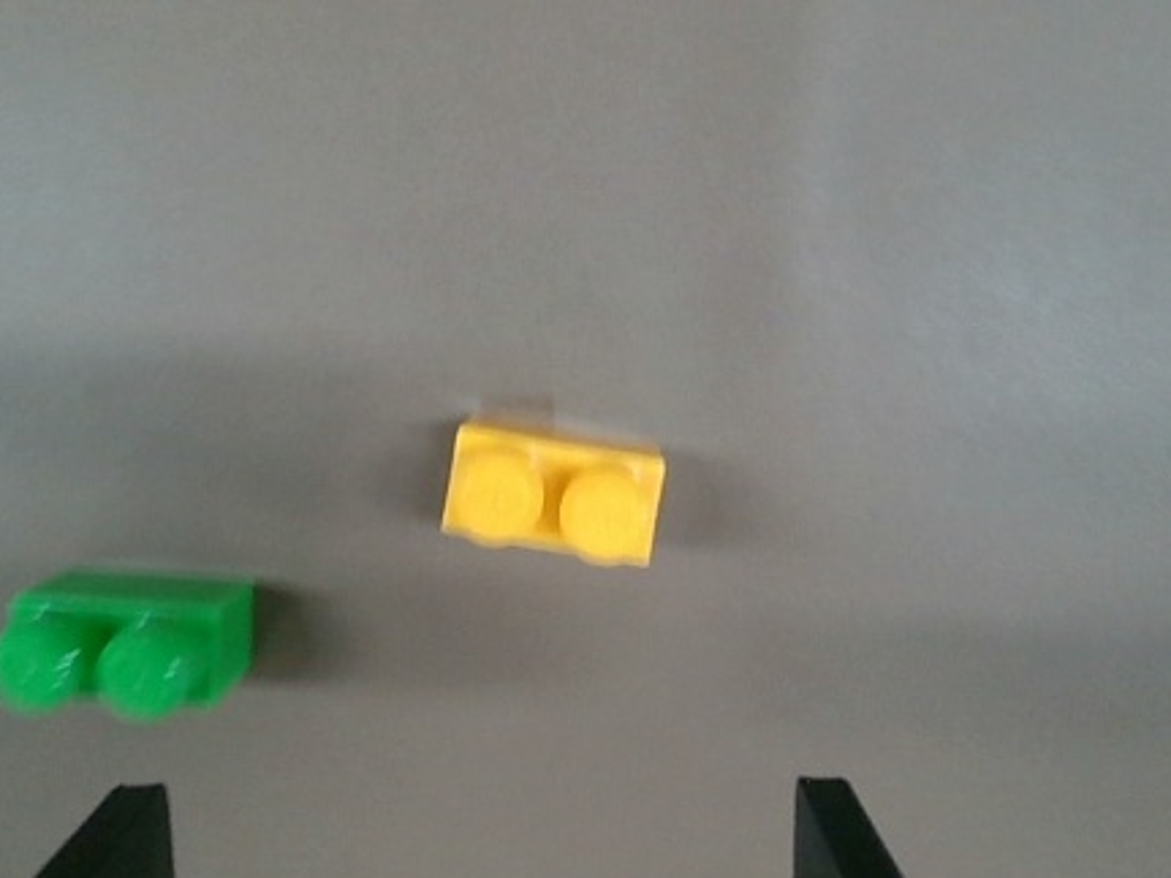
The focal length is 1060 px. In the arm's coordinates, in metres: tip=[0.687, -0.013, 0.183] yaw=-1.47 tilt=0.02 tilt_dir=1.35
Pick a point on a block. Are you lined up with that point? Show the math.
Block: pixel (536, 487)
Spot straight below the gripper: (533, 544)
Gap right in the picture ≈ 0.003 m
Gap up in the picture ≈ 0.027 m
Picture right, in the arm's axes = (cos(yaw), sin(yaw)) = (cos(-1.47), sin(-1.47)) = (0.101, -0.995)
Picture up, in the arm's axes = (-sin(yaw), cos(yaw)) = (0.995, 0.101)
Move = gap right · picture right + gap up · picture up = 0.003 · (0.101, -0.995) + 0.027 · (0.995, 0.101) = (0.027, 0.000) m
Target = tip + move = (0.687, -0.013) + (0.027, 0.000) = (0.714, -0.013) m
Distance to move = √(0.027² + 0.000²) = 0.027 m
Lined up (within 0.02 m)? 0.027 ≥ 0.02, so no
